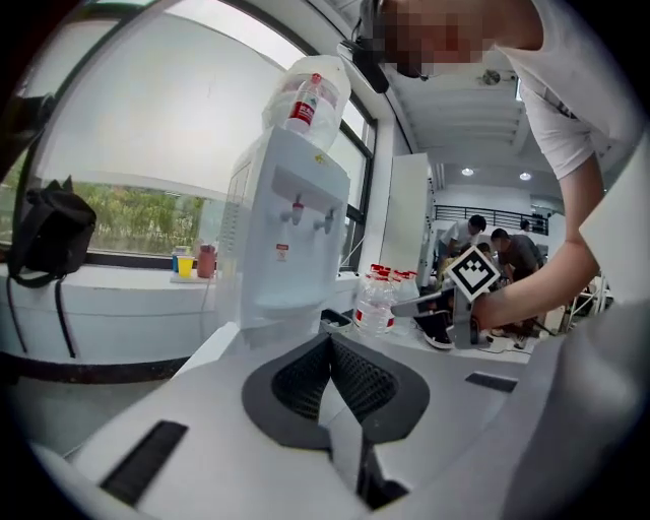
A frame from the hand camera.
lens-to-small yellow cup @ x=184, y=266 distance:
0.47 m
the reddish container @ x=206, y=261 ↔ the small yellow cup @ x=184, y=266 distance:
0.09 m
depth of the reddish container @ x=206, y=261:
0.53 m
the spot at x=398, y=235 camera range:
1.50 m
